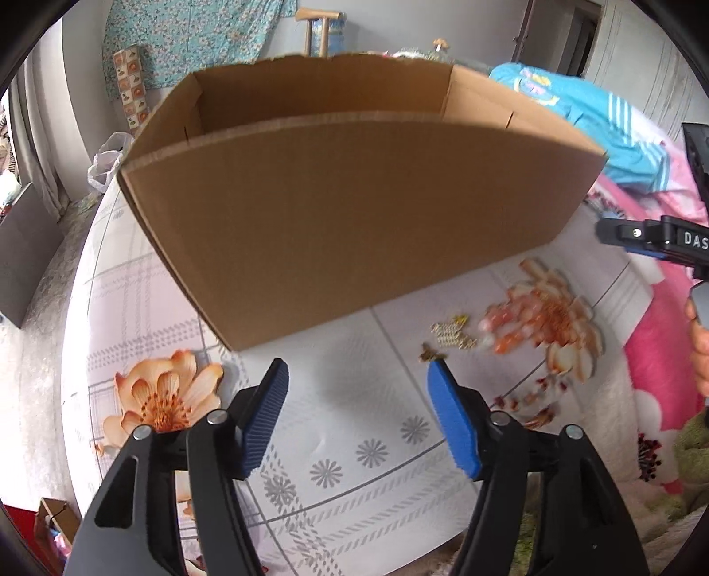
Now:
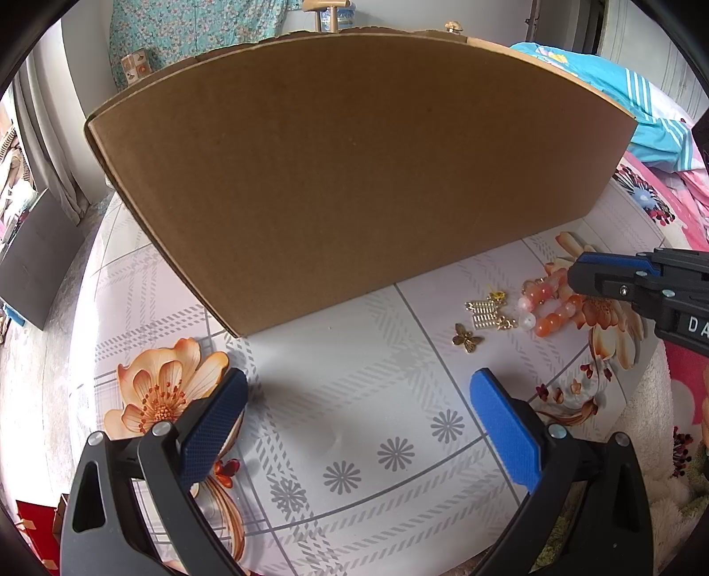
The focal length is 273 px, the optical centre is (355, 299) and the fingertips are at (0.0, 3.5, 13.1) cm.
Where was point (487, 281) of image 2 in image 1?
[452, 306]
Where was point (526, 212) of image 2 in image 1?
[492, 245]
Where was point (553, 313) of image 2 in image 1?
[510, 333]
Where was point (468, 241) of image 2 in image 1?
[437, 272]
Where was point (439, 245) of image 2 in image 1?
[412, 276]
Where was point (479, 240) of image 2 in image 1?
[448, 270]
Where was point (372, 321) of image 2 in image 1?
[349, 340]
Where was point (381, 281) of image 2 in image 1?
[359, 305]
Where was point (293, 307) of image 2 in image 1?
[282, 326]
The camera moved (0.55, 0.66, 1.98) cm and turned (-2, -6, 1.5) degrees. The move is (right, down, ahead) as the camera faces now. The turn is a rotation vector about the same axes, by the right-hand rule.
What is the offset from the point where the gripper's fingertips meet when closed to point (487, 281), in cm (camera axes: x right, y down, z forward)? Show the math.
Same point in image 1: (452, 306)
Lens distortion: too large to triangulate
Estimated depth ≈ 14.2 cm
Right of the camera ≈ 7.5 cm
Down from the camera ≈ -1.0 cm
Offset = (right, down, depth) - fingertips = (7.5, -1.0, 14.2) - (0.0, 3.5, 13.1) = (7.5, -4.5, 1.1) cm
Between the fingers? no
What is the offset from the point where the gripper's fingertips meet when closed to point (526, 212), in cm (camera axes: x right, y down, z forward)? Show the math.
Same point in image 1: (492, 245)
Lens distortion: too large to triangulate
Estimated depth ≈ 12.8 cm
Right of the camera ≈ 9.8 cm
Down from the camera ≈ -5.0 cm
Offset = (right, down, depth) - fingertips = (9.8, -5.0, 12.8) - (0.0, 3.5, 13.1) = (9.8, -8.5, -0.3) cm
Between the fingers? no
